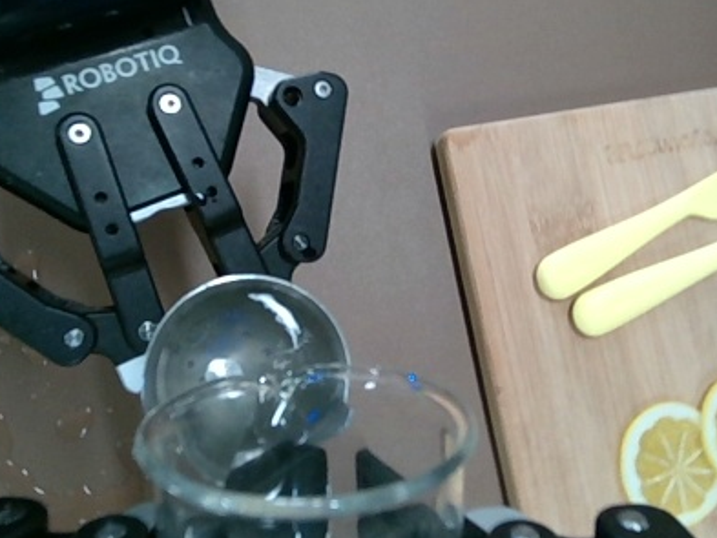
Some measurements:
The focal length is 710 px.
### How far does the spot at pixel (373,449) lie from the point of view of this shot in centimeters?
15.2 centimetres

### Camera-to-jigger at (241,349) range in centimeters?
20.1 centimetres

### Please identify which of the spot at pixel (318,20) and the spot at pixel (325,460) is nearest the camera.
The spot at pixel (325,460)

